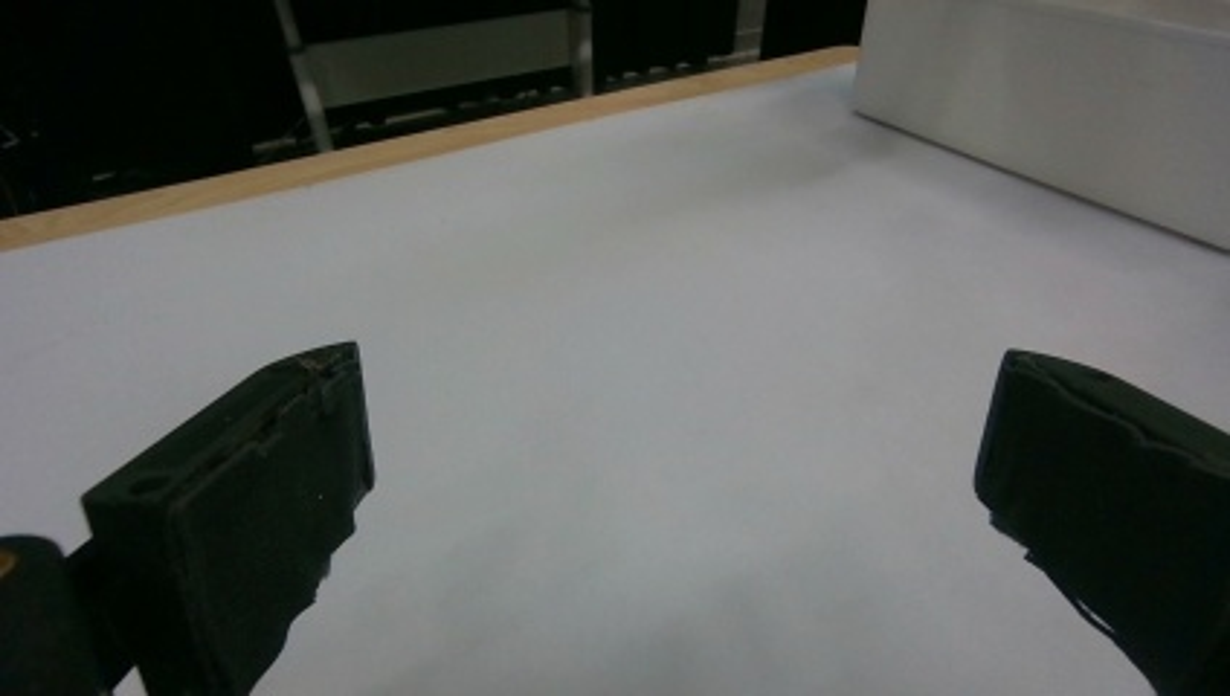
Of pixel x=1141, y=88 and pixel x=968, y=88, pixel x=968, y=88 is lower.
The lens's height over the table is 167 mm.
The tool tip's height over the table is 89 mm.
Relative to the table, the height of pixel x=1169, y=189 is 24 mm.
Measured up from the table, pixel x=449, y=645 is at 0 mm.
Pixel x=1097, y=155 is 29 mm above the table.
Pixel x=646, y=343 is 0 mm above the table.
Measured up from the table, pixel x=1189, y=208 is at 18 mm.
